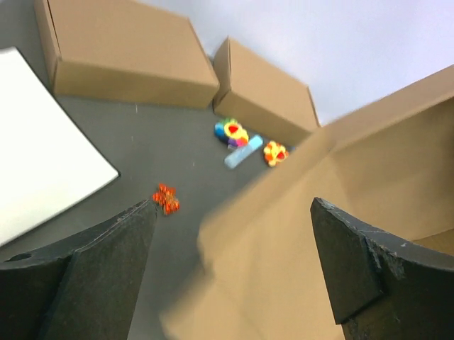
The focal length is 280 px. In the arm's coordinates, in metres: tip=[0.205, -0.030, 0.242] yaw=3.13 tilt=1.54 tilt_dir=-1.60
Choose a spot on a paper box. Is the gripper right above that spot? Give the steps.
Paper box: at (117, 49)
Going straight down, the gripper lands at: (113, 295)
Error right in the image ≈ -0.098 m
Error up in the image ≈ 0.310 m
Image right, in the arm's axes = (cos(yaw), sin(yaw)) = (cos(3.13), sin(3.13)) = (-1.000, 0.012)
Image up, in the arm's axes = (-sin(yaw), cos(yaw)) = (-0.012, -1.000)
Move = error right × image right + error up × image up = -0.098 × (-1.000, 0.012) + 0.310 × (-0.012, -1.000) = (0.094, -0.311) m
Target = tip + move = (0.205, -0.030) + (0.094, -0.311) = (0.299, -0.341) m
Length of the move = √(0.094² + (-0.311)²) = 0.325 m
Lined up (within 0.02 m)? 0.325 ≥ 0.02, so no
